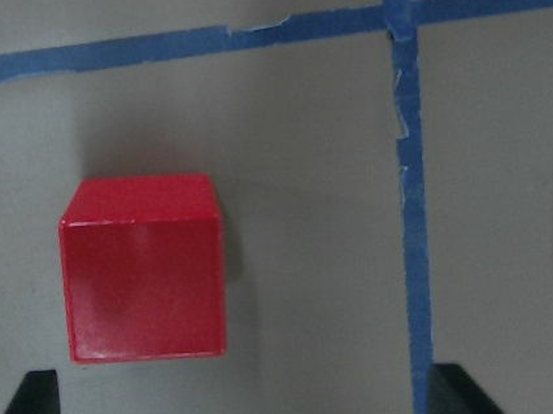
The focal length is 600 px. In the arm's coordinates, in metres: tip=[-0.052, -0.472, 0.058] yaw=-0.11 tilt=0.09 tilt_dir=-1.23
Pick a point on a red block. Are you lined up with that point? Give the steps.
Red block: at (140, 236)
Where the gripper would land: (228, 330)
Error right in the picture ≈ -0.027 m
Error up in the picture ≈ 0.032 m
Picture right, in the arm's axes = (cos(yaw), sin(yaw)) = (cos(-0.11), sin(-0.11)) = (0.994, -0.110)
Picture up, in the arm's axes = (-sin(yaw), cos(yaw)) = (0.110, 0.994)
Move = error right · picture right + error up · picture up = -0.027 · (0.994, -0.110) + 0.032 · (0.110, 0.994) = (-0.023, 0.035) m
Goal = tip + move = (-0.052, -0.472) + (-0.023, 0.035) = (-0.075, -0.437) m
Distance to move = √((-0.023)² + 0.035²) = 0.042 m
Lined up (within 0.02 m)? 0.042 ≥ 0.02, so no
